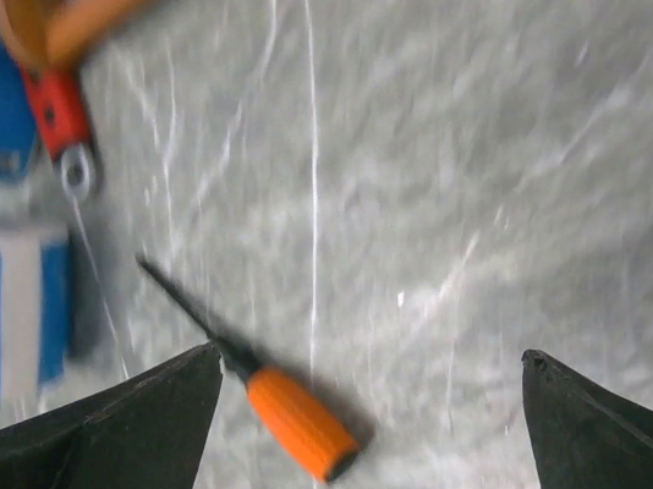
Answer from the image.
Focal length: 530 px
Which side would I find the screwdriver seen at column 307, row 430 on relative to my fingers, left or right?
Left, as far as I can tell.
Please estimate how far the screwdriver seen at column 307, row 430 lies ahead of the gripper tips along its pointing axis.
2.7 centimeters from the fingertips.
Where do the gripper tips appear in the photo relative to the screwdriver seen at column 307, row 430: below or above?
In the photo, the gripper tips are above the screwdriver seen at column 307, row 430.
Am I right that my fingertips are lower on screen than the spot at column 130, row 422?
No.
